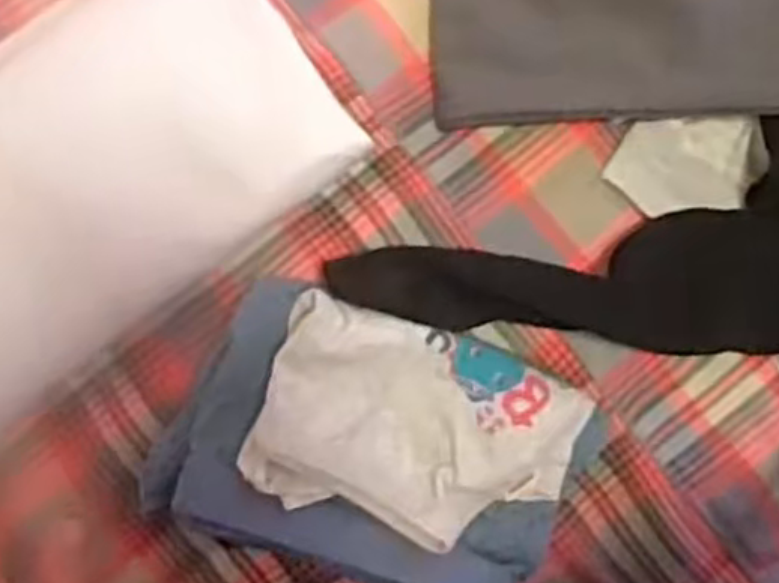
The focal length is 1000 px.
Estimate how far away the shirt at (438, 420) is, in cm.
51.8
